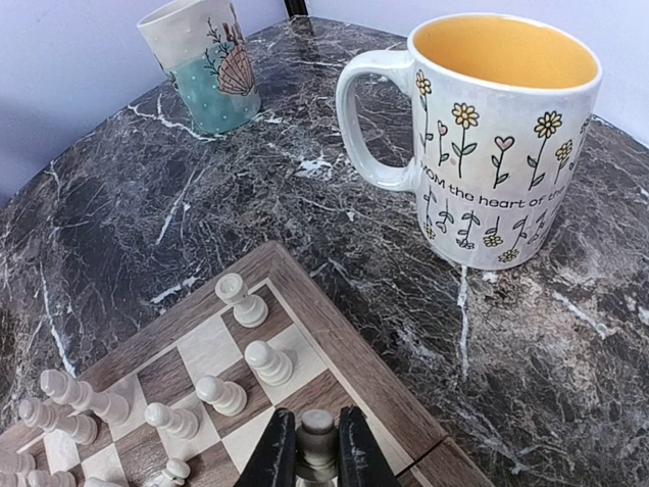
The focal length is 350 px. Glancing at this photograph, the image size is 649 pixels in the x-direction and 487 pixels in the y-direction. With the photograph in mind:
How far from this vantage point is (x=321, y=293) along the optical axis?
17.7 centimetres

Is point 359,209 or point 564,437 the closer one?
point 564,437

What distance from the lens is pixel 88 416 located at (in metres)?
0.154

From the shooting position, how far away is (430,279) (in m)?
0.197

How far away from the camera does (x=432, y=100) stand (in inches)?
4.98

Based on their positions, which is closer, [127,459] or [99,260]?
[127,459]

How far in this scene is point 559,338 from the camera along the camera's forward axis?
15.6 centimetres

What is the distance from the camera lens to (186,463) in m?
0.134

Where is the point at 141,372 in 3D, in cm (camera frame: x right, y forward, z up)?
(-10.2, 16.9, -7.2)

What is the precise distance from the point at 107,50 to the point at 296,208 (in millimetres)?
479

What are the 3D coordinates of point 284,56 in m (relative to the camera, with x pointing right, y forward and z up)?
(-0.054, 0.434, 0.257)

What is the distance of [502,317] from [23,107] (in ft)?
2.223

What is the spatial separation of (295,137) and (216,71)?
3.80 inches

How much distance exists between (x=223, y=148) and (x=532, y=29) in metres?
0.277

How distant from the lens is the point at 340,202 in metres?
0.246

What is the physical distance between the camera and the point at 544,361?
0.498 feet

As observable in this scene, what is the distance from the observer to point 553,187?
131 millimetres

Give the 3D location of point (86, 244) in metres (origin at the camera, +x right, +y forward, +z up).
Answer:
(-0.232, 0.287, -0.001)

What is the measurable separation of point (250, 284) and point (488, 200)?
0.129m

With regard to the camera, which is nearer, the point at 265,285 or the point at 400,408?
the point at 400,408

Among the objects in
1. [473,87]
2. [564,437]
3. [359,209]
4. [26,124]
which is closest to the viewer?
[473,87]

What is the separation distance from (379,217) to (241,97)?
195mm

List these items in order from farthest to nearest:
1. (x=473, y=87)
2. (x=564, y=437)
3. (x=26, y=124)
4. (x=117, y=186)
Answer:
(x=26, y=124) > (x=117, y=186) > (x=564, y=437) > (x=473, y=87)
